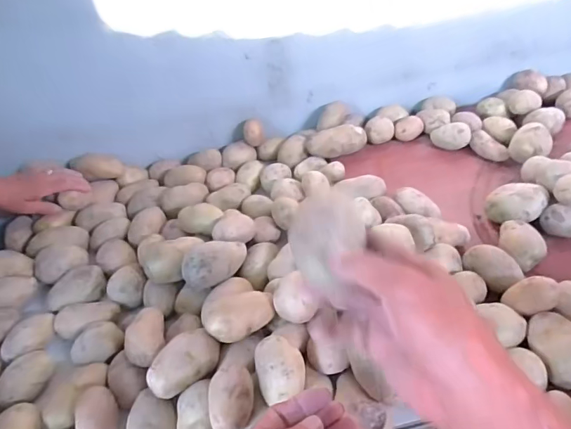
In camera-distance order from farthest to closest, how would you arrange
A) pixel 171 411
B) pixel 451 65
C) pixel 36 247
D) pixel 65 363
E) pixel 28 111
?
pixel 451 65 > pixel 28 111 > pixel 36 247 > pixel 65 363 > pixel 171 411

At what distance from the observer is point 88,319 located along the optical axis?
597mm

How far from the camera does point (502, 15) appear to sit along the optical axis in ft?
2.711

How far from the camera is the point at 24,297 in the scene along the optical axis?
645 mm

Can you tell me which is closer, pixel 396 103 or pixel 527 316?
pixel 527 316

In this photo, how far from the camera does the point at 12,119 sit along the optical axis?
0.781 meters

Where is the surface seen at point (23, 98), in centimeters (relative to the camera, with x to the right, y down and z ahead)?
(-45.4, -20.0, 77.0)

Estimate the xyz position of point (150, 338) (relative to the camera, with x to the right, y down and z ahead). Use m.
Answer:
(-0.156, 0.144, 0.514)

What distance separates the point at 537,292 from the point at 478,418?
1.062 feet

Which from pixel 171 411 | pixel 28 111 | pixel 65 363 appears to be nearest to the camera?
pixel 171 411

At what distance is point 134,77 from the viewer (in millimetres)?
766

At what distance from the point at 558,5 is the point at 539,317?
25.71 inches

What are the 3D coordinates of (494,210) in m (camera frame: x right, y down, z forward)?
(0.308, -0.006, 0.655)

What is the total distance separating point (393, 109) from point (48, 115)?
0.643m

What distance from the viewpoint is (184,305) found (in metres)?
0.584

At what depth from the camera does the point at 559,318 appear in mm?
489

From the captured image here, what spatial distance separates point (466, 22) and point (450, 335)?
75.7 centimetres

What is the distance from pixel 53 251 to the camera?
2.198 feet

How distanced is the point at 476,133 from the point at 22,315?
797 millimetres

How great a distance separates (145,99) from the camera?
2.600 feet

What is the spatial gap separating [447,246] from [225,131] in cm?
46.8

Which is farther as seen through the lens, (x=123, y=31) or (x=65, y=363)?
(x=123, y=31)

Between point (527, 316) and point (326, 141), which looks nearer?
point (527, 316)
